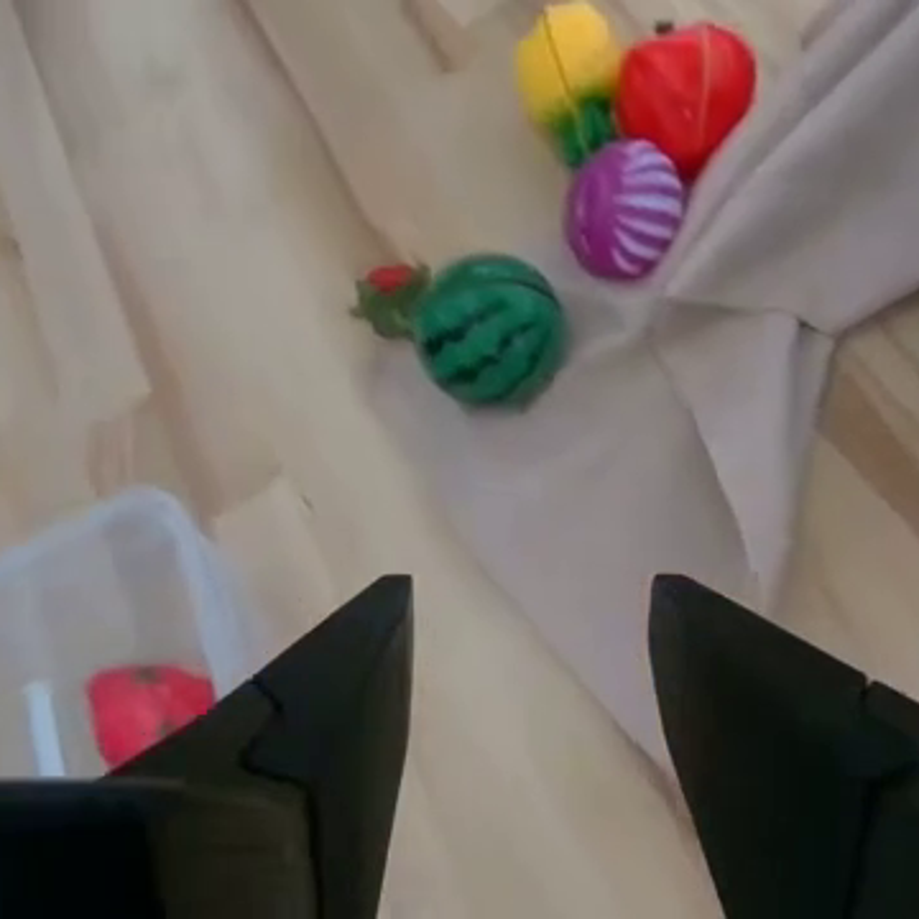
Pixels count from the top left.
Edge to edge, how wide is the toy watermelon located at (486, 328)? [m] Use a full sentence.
To grasp the toy watermelon located at (486, 328), the gripper must open about 0.055 meters.

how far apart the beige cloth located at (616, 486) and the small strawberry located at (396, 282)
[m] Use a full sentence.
The direct distance between the beige cloth located at (616, 486) and the small strawberry located at (396, 282) works out to 0.133 meters.

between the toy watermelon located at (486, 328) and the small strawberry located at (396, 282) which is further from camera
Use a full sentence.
Depth comparison of the toy watermelon located at (486, 328) and the small strawberry located at (396, 282): the farther is the small strawberry.

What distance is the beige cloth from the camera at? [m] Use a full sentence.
The beige cloth lies at roughly 0.343 meters from the camera.

